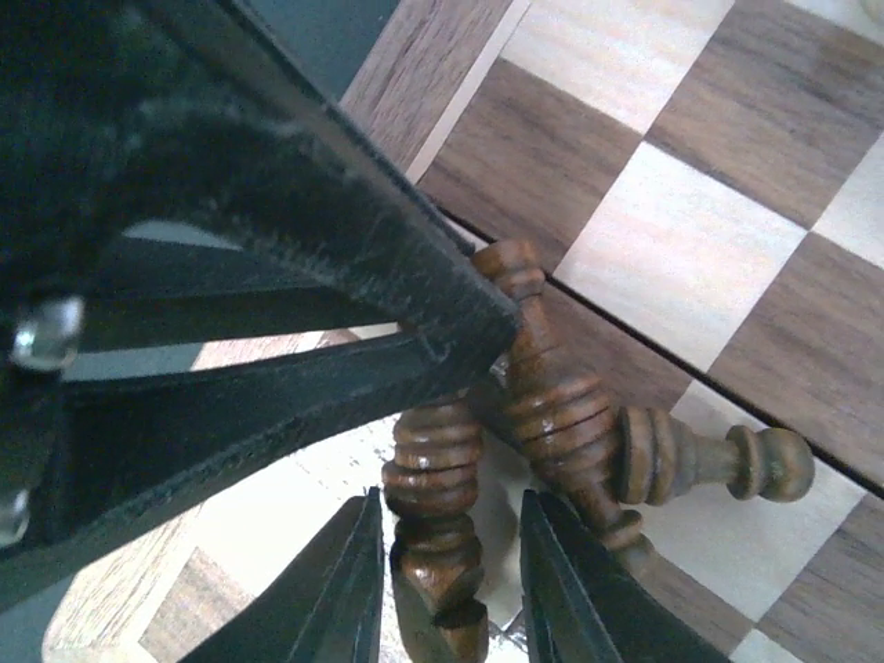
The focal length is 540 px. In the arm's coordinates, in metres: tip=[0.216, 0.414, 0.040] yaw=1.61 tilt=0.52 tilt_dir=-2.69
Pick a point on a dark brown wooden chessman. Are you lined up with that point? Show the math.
Dark brown wooden chessman: pixel (431, 479)
Going straight down, the gripper lands at: (452, 521)
Error right in the picture ≈ -0.002 m
Error up in the picture ≈ 0.009 m
Picture right, in the arm's axes = (cos(yaw), sin(yaw)) = (cos(1.61), sin(1.61)) = (-0.039, 0.999)
Picture up, in the arm's axes = (-sin(yaw), cos(yaw)) = (-0.999, -0.039)
Move = error right · picture right + error up · picture up = -0.002 · (-0.039, 0.999) + 0.009 · (-0.999, -0.039) = (-0.009, -0.002) m
Target = tip + move = (0.216, 0.414) + (-0.009, -0.002) = (0.207, 0.412) m
Distance to move = √((-0.009)² + (-0.002)²) = 0.009 m
Lined up (within 0.02 m)? 0.009 < 0.02, so yes
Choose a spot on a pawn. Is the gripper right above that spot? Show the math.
Pawn: pixel (667, 459)
Going straight down, the gripper lands at: (452, 521)
Error right in the picture ≈ 0.035 m
Error up in the picture ≈ 0.014 m
Picture right, in the arm's axes = (cos(yaw), sin(yaw)) = (cos(1.61), sin(1.61)) = (-0.039, 0.999)
Picture up, in the arm's axes = (-sin(yaw), cos(yaw)) = (-0.999, -0.039)
Move = error right · picture right + error up · picture up = 0.035 · (-0.039, 0.999) + 0.014 · (-0.999, -0.039) = (-0.015, 0.034) m
Target = tip + move = (0.216, 0.414) + (-0.015, 0.034) = (0.201, 0.448) m
Distance to move = √((-0.015)² + 0.034²) = 0.037 m
Lined up (within 0.02 m)? 0.037 ≥ 0.02, so no
